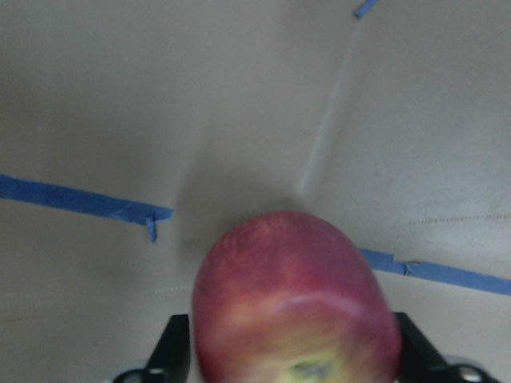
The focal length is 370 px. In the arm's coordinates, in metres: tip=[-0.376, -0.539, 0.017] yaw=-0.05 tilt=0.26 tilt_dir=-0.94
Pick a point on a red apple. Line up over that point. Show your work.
Red apple: at (290, 309)
Where the gripper would land: (275, 296)
Error right in the image ~ -0.007 m, after correcting for the viewing angle (in raw pixels, the point is right of the landing spot)
Error up in the image ~ 0.032 m, after correcting for the viewing angle (in raw pixels, the point is below the landing spot)
Image right, in the arm's axes = (cos(yaw), sin(yaw)) = (cos(-0.05), sin(-0.05)) = (0.999, -0.050)
Image up, in the arm's axes = (-sin(yaw), cos(yaw)) = (0.050, 0.999)
Move = error right * image right + error up * image up = -0.007 * (0.999, -0.050) + 0.032 * (0.050, 0.999) = (-0.005, 0.032) m
New position = tip + move = (-0.376, -0.539) + (-0.005, 0.032) = (-0.381, -0.507) m
Distance to move = sqrt((-0.005)**2 + 0.032**2) = 0.032 m
Lined up before moving (within 0.02 m)? 0.032 >= 0.02, so no
